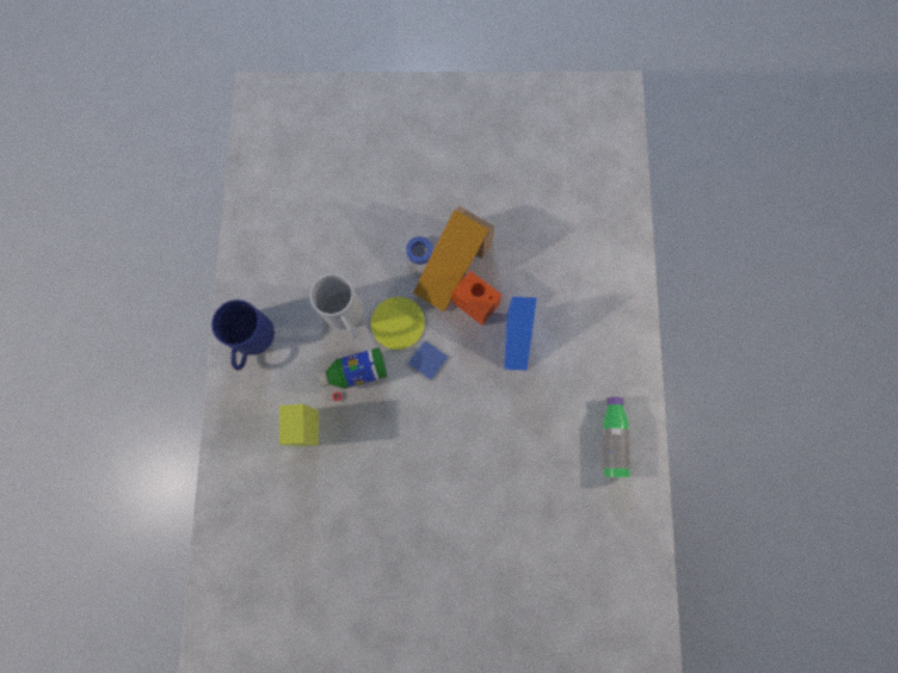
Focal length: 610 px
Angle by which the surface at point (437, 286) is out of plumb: 54°
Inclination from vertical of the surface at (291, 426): 90°
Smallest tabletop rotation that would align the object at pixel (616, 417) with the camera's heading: 7°
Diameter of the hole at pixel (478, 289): 2.7cm
